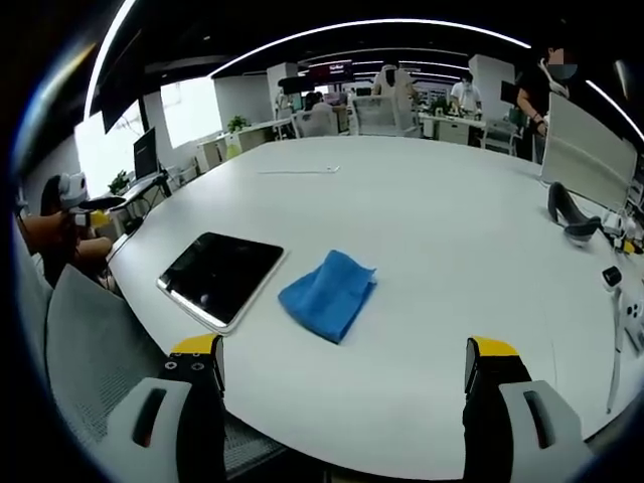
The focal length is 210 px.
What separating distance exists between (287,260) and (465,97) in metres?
4.108

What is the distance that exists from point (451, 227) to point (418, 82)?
6.760m

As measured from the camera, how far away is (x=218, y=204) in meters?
0.524

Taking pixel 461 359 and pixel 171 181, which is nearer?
pixel 461 359

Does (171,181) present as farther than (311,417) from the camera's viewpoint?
Yes

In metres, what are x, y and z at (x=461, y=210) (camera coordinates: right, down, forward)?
(0.260, -0.067, 0.367)

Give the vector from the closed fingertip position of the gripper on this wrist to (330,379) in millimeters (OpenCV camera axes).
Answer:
(-13, 70, 39)

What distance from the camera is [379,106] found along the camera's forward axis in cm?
150.6

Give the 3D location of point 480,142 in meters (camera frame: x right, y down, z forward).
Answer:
(1.922, -1.323, 2.010)

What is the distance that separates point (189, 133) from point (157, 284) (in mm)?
5351

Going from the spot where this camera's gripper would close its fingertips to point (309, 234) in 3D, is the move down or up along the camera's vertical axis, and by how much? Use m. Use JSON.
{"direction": "up", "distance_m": 0.071}

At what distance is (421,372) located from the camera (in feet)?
0.521

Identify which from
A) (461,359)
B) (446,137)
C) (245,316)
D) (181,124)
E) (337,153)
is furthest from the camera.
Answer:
(181,124)

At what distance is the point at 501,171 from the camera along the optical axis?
1.793 ft

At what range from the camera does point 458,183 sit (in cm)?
47.1

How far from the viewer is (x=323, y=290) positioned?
0.769ft

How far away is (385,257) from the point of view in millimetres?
290

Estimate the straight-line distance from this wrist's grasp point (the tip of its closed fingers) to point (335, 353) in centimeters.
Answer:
8.1

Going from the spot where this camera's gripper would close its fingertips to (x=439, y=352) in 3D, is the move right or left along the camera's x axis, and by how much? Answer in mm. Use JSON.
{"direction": "right", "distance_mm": 95}

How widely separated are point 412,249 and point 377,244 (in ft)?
0.173

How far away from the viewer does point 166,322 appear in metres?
0.222

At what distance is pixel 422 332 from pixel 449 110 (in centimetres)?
336.1

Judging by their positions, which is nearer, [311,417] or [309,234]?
[311,417]

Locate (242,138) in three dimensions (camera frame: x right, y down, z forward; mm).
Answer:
(-1753, -2052, 3460)

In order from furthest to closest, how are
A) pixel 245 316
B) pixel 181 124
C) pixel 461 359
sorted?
pixel 181 124, pixel 245 316, pixel 461 359

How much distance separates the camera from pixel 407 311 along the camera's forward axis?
216 mm

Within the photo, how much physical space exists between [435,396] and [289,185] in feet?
1.804
